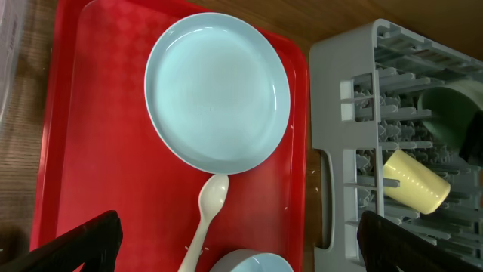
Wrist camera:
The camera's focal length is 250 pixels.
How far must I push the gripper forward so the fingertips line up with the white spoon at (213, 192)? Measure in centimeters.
15.2 cm.
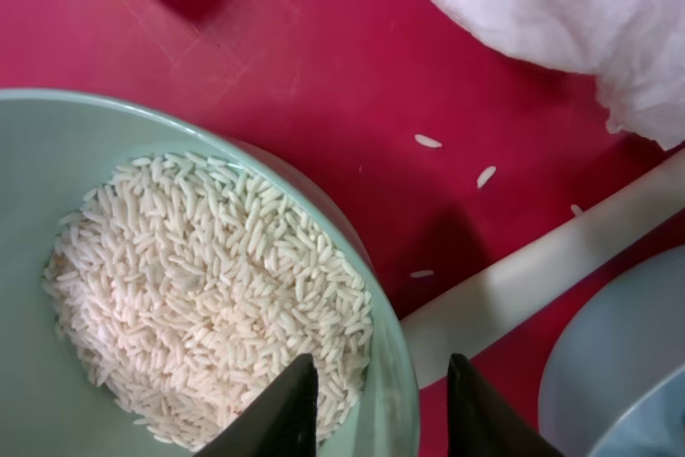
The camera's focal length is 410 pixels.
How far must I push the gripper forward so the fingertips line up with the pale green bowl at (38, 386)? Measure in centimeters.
1.3 cm.
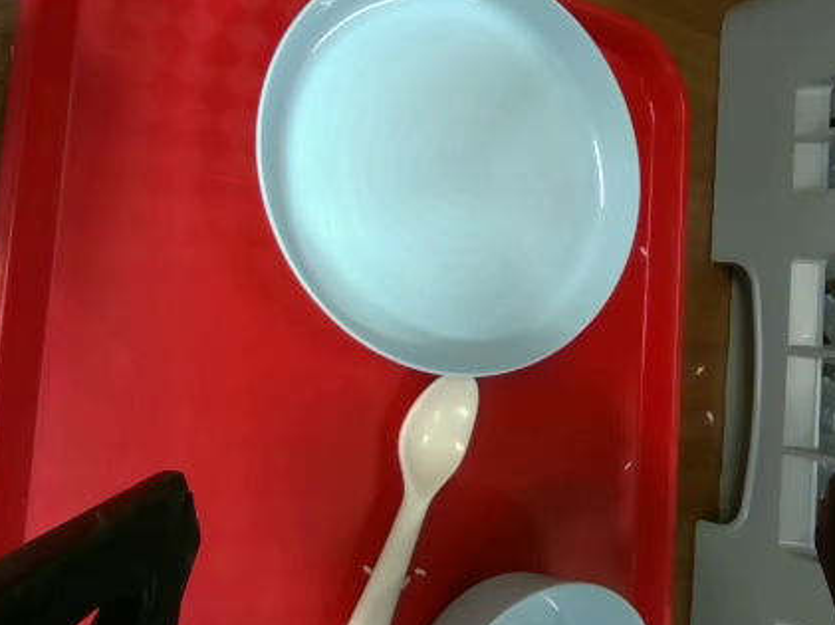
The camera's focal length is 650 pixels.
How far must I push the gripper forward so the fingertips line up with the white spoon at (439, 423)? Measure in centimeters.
15.2 cm.
